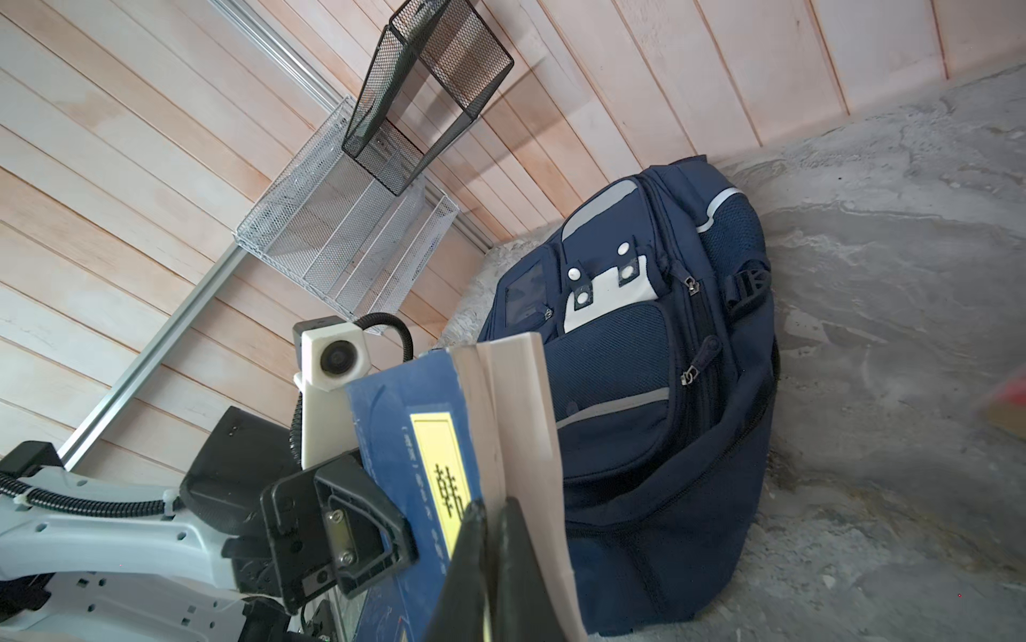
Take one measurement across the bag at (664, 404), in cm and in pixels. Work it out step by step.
True size ≈ 38.8 cm
Endpoints: (589, 200), (729, 578)
Apparent size = √((729 - 589)² + (578 - 200)²) = 403 px
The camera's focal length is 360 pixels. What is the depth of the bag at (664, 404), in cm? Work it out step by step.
Distance from the camera = focal length · true size / apparent size = 360 · 38.8 / 403 = 34.7 cm
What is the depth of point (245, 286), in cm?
71.5
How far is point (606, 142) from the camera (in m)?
0.556
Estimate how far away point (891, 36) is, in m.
0.320
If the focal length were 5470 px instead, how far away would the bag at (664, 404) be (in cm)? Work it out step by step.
Distance from the camera = focal length · true size / apparent size = 5470 · 38.8 / 403 = 526.6 cm
